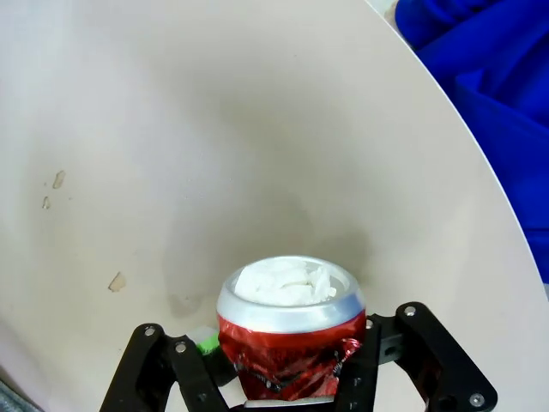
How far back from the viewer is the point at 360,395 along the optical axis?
0.07 metres

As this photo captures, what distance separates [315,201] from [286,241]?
23 millimetres

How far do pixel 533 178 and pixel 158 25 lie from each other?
0.897 ft

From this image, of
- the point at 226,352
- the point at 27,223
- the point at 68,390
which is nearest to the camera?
the point at 226,352

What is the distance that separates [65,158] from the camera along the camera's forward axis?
0.395ft

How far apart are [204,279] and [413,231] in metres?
0.11

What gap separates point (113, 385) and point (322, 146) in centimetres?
12.7

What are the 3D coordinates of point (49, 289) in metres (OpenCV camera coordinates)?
(-0.119, 0.042, 0.131)

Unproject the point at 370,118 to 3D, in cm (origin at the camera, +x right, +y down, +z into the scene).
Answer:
(4.5, -4.4, 13.8)

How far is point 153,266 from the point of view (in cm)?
13.7

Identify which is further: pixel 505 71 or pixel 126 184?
pixel 505 71

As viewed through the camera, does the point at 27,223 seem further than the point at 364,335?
Yes

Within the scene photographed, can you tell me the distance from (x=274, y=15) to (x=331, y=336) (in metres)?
0.13

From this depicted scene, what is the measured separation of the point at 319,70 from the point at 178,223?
94mm

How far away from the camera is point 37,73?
109 mm

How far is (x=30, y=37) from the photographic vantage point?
10.3 centimetres

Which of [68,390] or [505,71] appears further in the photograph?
[505,71]

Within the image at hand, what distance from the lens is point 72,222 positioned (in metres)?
0.13

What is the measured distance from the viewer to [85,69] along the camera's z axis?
0.373ft

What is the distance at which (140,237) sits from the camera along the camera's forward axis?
0.13m

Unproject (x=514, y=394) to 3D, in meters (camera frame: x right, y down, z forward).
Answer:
(0.257, 0.197, 0.217)

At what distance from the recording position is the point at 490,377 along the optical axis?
0.647 feet

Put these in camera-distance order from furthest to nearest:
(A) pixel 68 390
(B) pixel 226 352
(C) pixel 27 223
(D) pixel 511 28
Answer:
(D) pixel 511 28 → (A) pixel 68 390 → (C) pixel 27 223 → (B) pixel 226 352
